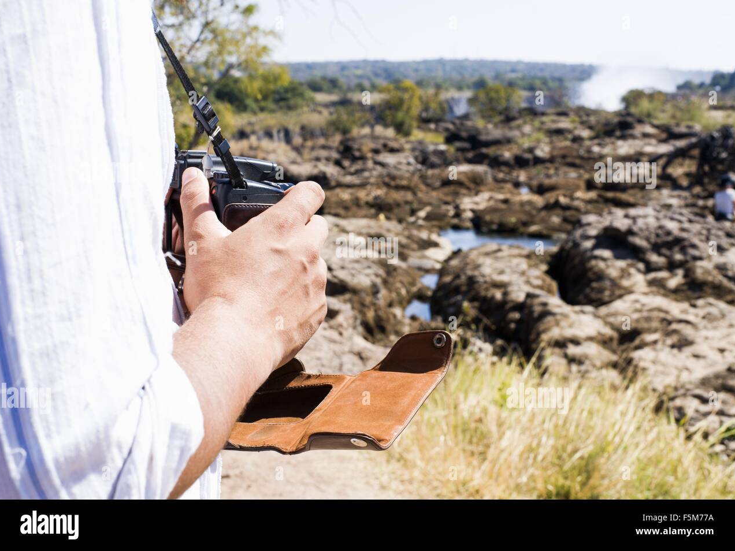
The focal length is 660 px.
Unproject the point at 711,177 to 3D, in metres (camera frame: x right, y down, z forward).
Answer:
(10.74, -3.08, 20.53)

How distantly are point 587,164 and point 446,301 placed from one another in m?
21.3

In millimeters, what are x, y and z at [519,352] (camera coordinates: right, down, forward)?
(1476, 751, 6388)

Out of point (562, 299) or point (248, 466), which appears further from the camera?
point (562, 299)

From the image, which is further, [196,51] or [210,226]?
[196,51]

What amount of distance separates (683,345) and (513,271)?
338 centimetres

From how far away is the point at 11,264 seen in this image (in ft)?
1.62

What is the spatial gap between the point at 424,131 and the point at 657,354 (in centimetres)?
3746

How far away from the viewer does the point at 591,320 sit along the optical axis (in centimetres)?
604

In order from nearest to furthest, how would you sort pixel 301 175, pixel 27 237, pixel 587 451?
1. pixel 27 237
2. pixel 587 451
3. pixel 301 175

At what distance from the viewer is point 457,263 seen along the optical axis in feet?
35.3

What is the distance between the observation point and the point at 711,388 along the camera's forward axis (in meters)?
4.83

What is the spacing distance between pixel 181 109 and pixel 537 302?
5963 mm

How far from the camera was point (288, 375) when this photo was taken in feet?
3.37

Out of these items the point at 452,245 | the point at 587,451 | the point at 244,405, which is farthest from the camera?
the point at 452,245

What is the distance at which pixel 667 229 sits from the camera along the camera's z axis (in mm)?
7984

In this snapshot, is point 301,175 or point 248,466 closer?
point 248,466

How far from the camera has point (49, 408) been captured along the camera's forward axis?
0.50 meters

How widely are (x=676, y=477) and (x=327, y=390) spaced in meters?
3.38

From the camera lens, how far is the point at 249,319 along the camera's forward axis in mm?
690

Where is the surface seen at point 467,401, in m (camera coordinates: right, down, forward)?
(0.65, 0.82, 4.30)

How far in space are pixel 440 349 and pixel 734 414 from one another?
4466 millimetres
